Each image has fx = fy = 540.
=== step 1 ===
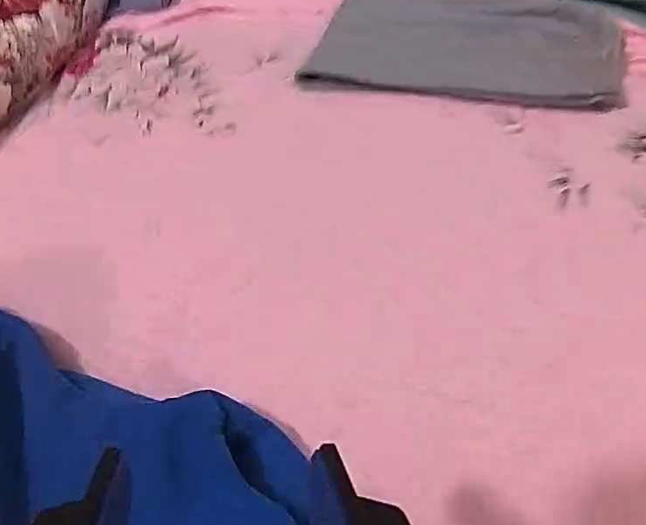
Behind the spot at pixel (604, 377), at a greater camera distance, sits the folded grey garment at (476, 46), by 177 millimeters.
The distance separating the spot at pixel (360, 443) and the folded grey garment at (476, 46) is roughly 329 millimeters.
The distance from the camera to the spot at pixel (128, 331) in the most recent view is 290 millimeters.
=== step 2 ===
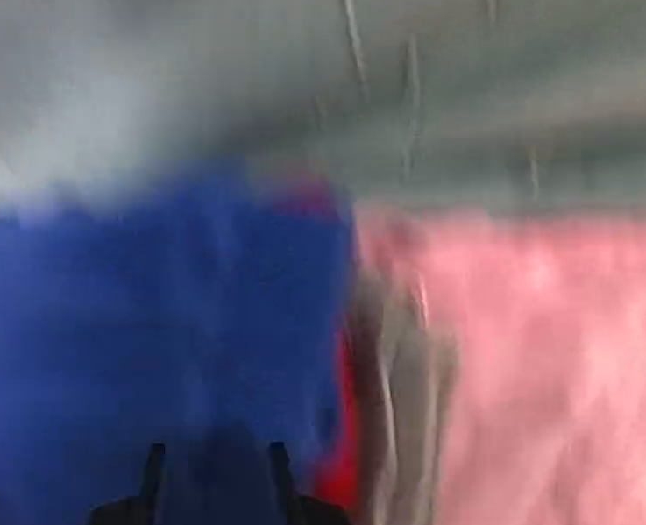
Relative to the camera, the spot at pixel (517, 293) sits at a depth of 208 millimeters.
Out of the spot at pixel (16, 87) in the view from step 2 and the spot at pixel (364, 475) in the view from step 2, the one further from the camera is the spot at pixel (16, 87) in the view from step 2.
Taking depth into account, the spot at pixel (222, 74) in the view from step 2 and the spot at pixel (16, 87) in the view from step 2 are 114 millimeters apart.
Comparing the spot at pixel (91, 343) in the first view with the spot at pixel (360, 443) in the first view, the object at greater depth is the spot at pixel (91, 343) in the first view.
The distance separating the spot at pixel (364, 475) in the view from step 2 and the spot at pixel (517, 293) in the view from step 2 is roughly 93 millimeters.
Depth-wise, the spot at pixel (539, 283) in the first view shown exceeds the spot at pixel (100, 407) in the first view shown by 40 millimeters.
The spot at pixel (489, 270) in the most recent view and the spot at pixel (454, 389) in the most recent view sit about 51 millimeters from each other.
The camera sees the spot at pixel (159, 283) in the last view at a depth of 187 millimeters.
